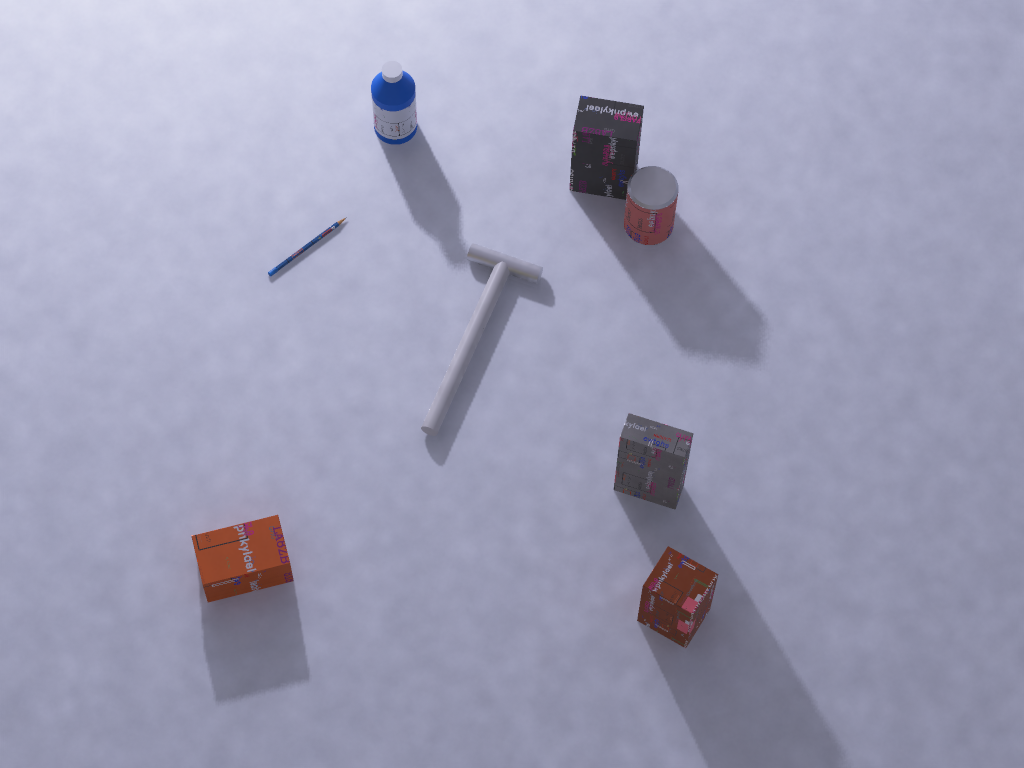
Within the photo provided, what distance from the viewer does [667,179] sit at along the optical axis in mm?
3307

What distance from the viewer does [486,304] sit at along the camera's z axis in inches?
130.19

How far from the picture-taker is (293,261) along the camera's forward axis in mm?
3366

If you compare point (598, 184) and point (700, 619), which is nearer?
point (700, 619)

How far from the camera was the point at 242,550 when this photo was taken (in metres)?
3.086

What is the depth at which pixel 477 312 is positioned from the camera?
330.2 cm

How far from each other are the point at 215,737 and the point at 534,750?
0.424 metres

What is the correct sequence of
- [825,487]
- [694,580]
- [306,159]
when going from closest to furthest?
[694,580] < [825,487] < [306,159]

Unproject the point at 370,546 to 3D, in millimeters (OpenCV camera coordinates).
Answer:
(-196, 225, 3161)

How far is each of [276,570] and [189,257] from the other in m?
0.544

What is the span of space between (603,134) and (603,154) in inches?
1.91

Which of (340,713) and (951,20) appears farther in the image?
(951,20)

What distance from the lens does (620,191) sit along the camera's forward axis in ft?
11.154

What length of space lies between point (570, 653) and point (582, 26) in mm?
1035

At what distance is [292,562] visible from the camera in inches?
123.98

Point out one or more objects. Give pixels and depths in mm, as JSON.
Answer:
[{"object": "pencil", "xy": [305, 247], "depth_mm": 3368}]

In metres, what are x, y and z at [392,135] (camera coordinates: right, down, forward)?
(-0.180, -0.374, 3.437)

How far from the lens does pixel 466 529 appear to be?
3174mm
